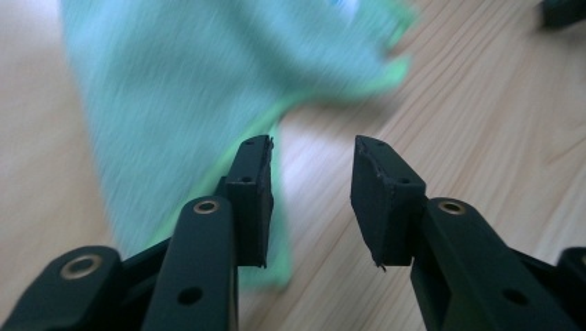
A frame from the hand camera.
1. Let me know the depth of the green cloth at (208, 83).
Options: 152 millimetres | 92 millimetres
152 millimetres
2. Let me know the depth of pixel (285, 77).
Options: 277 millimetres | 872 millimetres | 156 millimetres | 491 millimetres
156 millimetres
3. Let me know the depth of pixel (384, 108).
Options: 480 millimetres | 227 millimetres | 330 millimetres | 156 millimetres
156 millimetres
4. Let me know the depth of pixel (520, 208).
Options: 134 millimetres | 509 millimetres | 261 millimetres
134 millimetres
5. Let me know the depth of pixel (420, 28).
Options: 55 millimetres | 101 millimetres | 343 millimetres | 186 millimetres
186 millimetres
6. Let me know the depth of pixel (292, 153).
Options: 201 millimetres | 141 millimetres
141 millimetres
